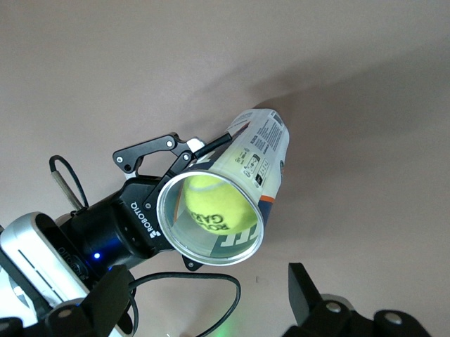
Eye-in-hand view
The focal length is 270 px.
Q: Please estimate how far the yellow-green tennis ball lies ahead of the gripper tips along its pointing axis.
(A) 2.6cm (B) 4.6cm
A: B
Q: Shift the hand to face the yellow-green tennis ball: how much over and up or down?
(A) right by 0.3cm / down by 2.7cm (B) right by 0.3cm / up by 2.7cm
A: B
